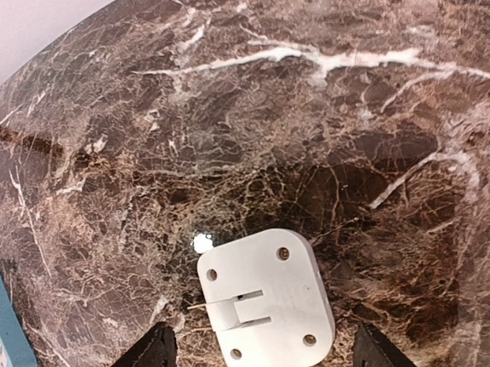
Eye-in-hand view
Along the approach direction, how far is the white plug past the fingertips?
Roughly 2.6 centimetres.
Please check if the fingers are aligned to the white plug within 2 centimetres. Reply YES or NO.
YES
